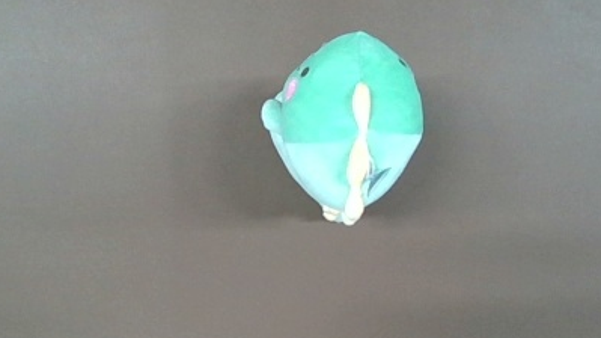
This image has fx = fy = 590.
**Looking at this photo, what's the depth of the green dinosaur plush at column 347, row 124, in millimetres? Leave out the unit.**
398

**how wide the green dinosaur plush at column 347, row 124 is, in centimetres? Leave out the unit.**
11.7

